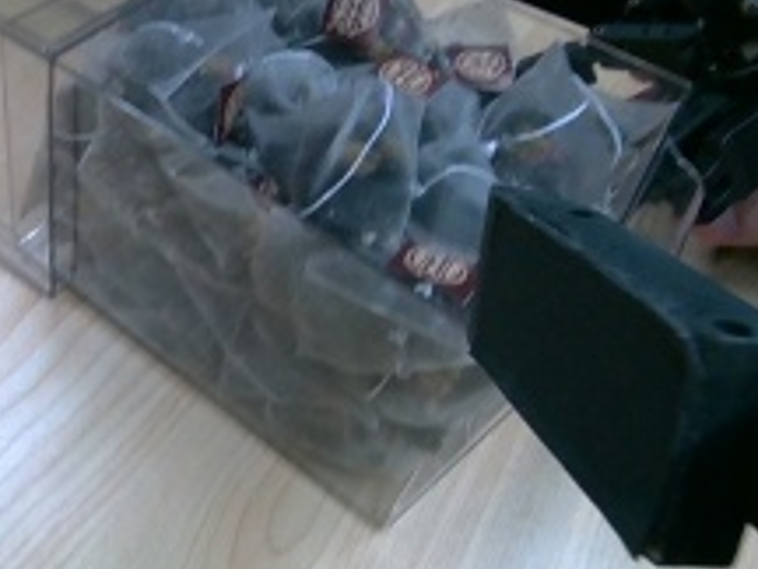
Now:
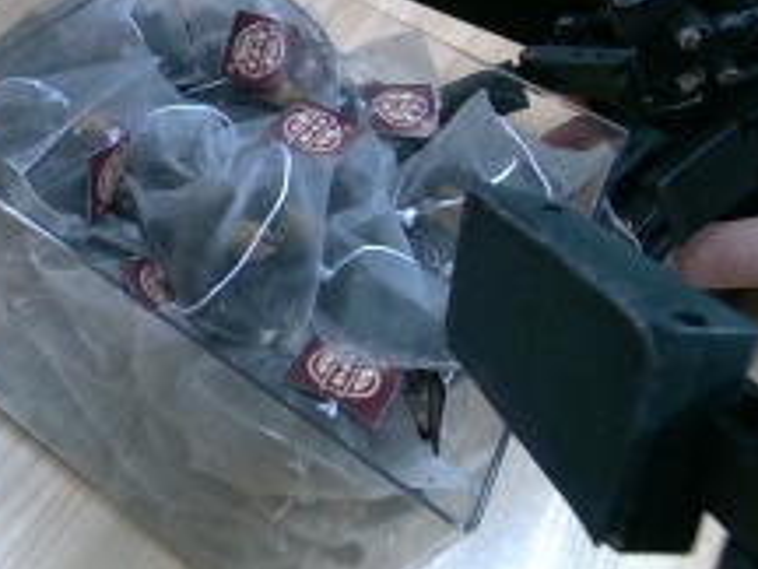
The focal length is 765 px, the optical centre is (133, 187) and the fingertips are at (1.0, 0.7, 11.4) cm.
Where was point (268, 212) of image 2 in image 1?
[370, 136]
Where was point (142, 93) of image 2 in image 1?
[256, 43]
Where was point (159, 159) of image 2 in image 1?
[271, 99]
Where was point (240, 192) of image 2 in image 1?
[346, 121]
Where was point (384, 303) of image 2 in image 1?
[471, 213]
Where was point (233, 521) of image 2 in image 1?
[329, 409]
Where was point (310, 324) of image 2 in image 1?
[405, 231]
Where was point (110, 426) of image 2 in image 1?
[223, 327]
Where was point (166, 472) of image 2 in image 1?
[271, 365]
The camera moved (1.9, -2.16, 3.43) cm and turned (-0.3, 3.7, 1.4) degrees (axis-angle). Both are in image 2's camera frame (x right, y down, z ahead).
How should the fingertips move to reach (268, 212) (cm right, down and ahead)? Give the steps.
Match in image 1: (370, 136)
Lens distortion: small
Corrected for the turn = (370, 136) rotated by (0.3, -3.7, -1.4) degrees = (316, 128)
Shift in y = 128 − 212 = -84 px
Pixels from centre = 128 − 187 = -59 px
Depth = (focal length × move down − pixels from centre × move ahead) / shift = (765 × (-2.16) − (-59) × 3.43) / (-84) = (-1652.4 − (-202.37)) / (-84) = -1450.03 / (-84) = 17.3 cm
Right of the camera = (x − centre x) × depth / focal length = (268 − 133) × 17.3 / 765 = 3.1 cm
Down from the camera = (y − centre y) × depth / focal length = (212 − 187) × 17.3 / 765 = 0.6 cm
From the fingertips = (right, down, depth) − fingertips = (3.1, 0.6, 17.3) − (1.0, 0.7, 11.4) = (2.1, -0.1, 5.9) cm
Between the fingers? no
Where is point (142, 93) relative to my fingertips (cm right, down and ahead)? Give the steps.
Match in image 1: (256, 43)
Lens distortion: small
Corrected for the turn = (256, 43) rotated by (0.3, -3.7, -1.4) degrees = (202, 38)
Shift in x = 202 − 142 = 60 px
Pixels from centre = 202 − 133 = 69 px
Depth = (focal length × move right − pixels from centre × move ahead) / shift = (765 × 1.9 − 69 × 3.43) / 60 = (1453.5 − 236.67) / 60 = 1216.83 / 60 = 20.3 cm
Right of the camera = (x − centre x) × depth / focal length = (142 − 133) × 20.3 / 765 = 0.2 cm
Down from the camera = (y − centre y) × depth / focal length = (93 − 187) × 20.3 / 765 = -2.5 cm
From the fingertips = (right, down, depth) − fingertips = (0.2, -2.5, 20.3) − (1.0, 0.7, 11.4) = (-0.8, -3.2, 8.9) cm
Between the fingers? no
